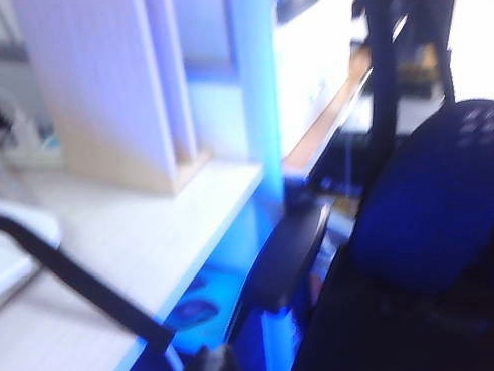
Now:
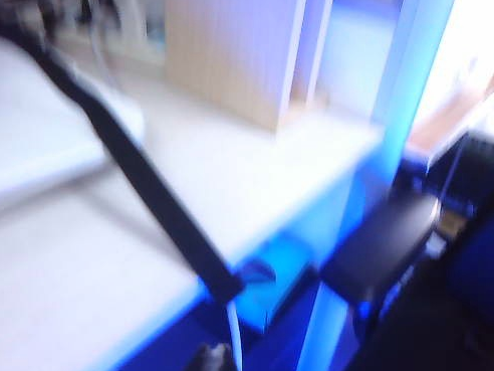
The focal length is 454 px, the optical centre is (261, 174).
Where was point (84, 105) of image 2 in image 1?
[6, 230]
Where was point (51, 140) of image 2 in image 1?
out of view
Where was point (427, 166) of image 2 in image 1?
[306, 180]
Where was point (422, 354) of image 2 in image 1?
[349, 328]
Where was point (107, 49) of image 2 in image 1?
[10, 164]
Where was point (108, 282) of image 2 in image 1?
[67, 363]
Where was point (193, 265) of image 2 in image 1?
[131, 328]
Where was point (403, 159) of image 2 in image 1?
[286, 179]
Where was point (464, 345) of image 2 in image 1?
[380, 309]
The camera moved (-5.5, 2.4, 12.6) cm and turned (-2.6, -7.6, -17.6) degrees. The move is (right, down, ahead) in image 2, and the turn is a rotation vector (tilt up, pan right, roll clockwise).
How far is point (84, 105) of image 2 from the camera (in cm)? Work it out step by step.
Match in image 1: (6, 230)
Lens distortion: small
Corrected for the turn = (6, 230) rotated by (2.6, 7.6, 17.6) degrees = (78, 141)
Disparity in y = 141 - 105 = 36 px
Pixels from centre = 141 - 174 = -33 px
Depth = (focal length * move down - pixels from centre * move ahead) / disparity = (454 * 2.4 - (-33) * 12.6) / 36 = (1089.6 - (-415.8)) / 36 = 1505.4 / 36 = 41.8 cm
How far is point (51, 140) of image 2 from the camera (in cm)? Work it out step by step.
Match in image 1: out of view, so can't triangulate
Depth ≈ 39.5 cm
